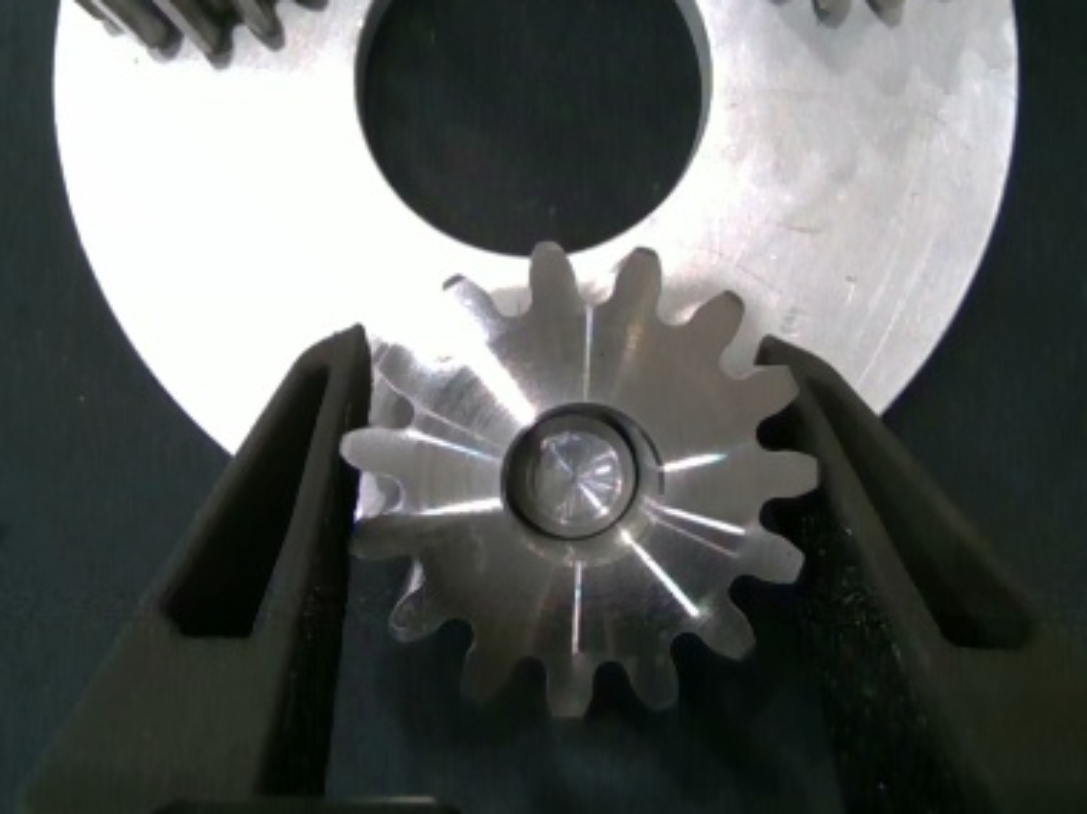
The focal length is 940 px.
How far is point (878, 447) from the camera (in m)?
0.097
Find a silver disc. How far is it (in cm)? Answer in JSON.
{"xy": [257, 243], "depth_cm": 13.5}
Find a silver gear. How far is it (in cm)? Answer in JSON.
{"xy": [576, 473], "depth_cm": 9.9}
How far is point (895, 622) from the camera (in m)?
0.080
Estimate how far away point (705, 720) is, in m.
0.143
